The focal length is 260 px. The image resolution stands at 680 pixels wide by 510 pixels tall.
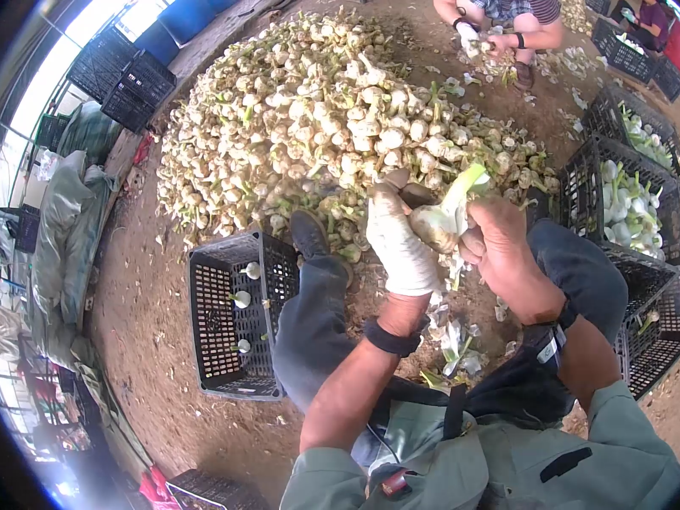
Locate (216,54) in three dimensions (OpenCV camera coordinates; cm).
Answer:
(-97.9, -148.0, 136.5)

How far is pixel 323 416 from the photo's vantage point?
0.27m

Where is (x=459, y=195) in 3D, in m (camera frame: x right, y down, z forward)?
(0.122, -0.061, 0.244)

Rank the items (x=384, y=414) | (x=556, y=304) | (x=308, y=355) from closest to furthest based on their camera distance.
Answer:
(x=556, y=304), (x=308, y=355), (x=384, y=414)

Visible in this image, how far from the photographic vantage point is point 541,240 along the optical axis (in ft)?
1.57

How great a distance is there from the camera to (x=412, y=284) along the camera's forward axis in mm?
253

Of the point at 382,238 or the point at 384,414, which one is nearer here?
the point at 382,238

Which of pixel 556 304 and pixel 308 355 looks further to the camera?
pixel 308 355

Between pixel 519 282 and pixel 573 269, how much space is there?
0.744 ft

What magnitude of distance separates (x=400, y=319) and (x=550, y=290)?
0.17m

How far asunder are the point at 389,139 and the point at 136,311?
1.54 m

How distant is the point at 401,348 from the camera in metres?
0.27

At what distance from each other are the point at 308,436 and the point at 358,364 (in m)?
0.13

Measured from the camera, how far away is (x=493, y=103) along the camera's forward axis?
2.455ft

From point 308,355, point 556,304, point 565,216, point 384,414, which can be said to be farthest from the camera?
point 565,216

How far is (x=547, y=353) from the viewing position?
191 millimetres

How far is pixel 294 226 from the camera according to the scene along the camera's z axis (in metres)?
0.78

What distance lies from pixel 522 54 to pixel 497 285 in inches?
44.31

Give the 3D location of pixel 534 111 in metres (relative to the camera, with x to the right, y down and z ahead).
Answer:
(0.751, -0.565, 0.690)

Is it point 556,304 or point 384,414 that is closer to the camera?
point 556,304

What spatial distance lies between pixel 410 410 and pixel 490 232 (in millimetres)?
342

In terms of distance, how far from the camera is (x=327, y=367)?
0.33 m

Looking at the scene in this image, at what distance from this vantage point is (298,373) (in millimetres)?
326
